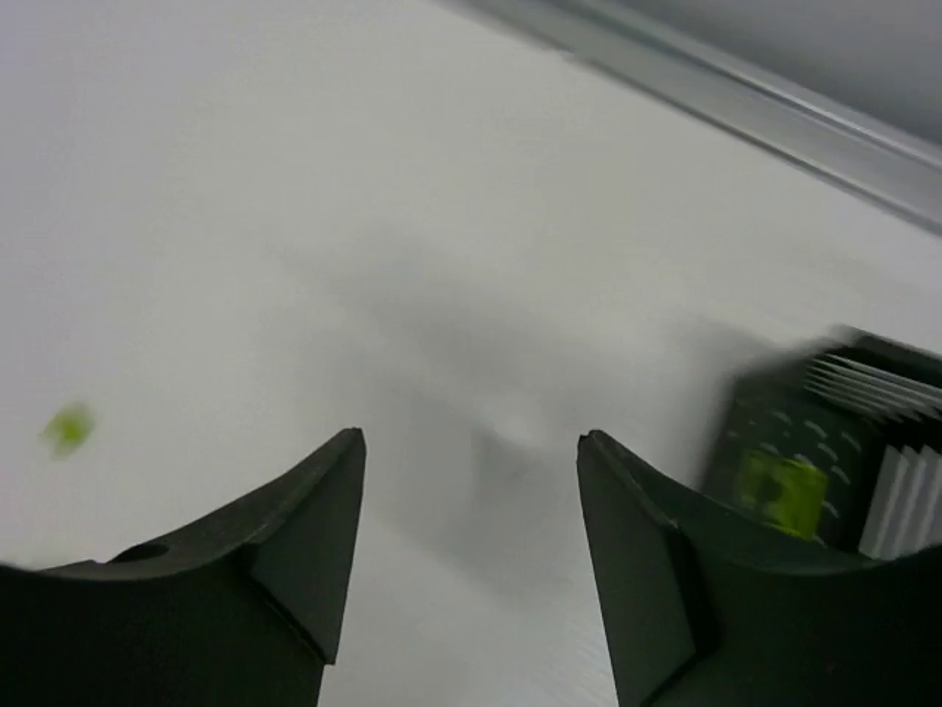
The distance separating the tiny yellow-green lego at pixel (69, 426) from the fingertips is 305 mm.
